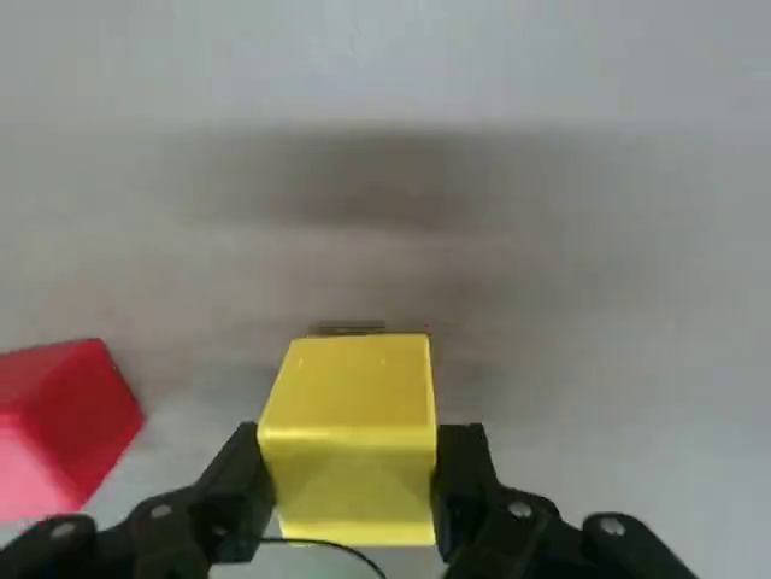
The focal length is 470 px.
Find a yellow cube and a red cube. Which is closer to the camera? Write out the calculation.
Yellow cube: at (346, 431), depth ≈ 11.8 cm
Red cube: at (70, 415), depth ≈ 17.3 cm
Comparison: 11.8 < 17.3
Answer: yellow cube
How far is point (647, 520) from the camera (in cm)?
23.5
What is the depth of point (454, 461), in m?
0.12
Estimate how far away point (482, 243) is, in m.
0.17
